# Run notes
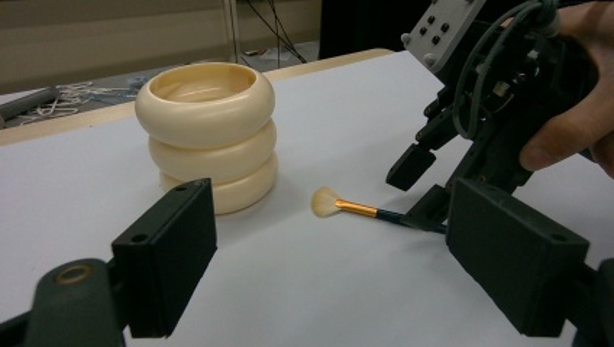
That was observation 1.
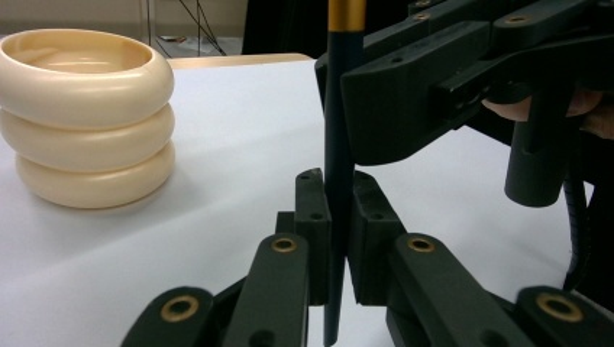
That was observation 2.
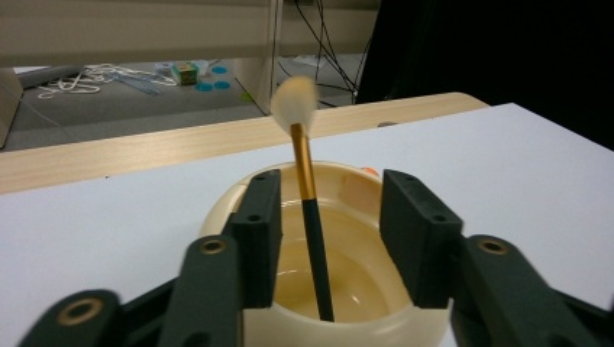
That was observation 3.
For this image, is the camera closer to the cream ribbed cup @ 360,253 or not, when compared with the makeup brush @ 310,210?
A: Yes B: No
B
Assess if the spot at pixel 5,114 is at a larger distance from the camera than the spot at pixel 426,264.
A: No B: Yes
B
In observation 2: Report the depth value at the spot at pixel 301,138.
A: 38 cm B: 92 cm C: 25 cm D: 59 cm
A
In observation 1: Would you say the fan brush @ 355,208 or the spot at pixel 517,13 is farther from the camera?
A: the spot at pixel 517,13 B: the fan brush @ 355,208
B
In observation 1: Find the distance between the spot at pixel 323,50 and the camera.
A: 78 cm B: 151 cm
B
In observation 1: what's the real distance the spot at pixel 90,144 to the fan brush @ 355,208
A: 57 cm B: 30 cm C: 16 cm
B
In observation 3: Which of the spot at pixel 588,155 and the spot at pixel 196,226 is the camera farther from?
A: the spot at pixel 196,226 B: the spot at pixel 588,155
B
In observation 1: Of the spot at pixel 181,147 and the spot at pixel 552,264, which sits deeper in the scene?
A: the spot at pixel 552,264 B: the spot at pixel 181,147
B
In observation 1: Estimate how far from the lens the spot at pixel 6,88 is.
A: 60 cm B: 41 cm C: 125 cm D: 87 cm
C
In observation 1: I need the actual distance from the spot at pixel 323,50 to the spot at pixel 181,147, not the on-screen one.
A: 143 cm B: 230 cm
A
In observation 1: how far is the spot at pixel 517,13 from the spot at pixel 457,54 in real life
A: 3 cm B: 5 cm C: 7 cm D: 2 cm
A
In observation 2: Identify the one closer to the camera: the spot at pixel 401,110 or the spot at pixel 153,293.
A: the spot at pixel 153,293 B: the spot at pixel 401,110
B
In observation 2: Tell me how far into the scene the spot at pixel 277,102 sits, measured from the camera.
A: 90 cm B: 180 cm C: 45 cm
C
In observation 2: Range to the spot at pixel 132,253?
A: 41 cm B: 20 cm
B
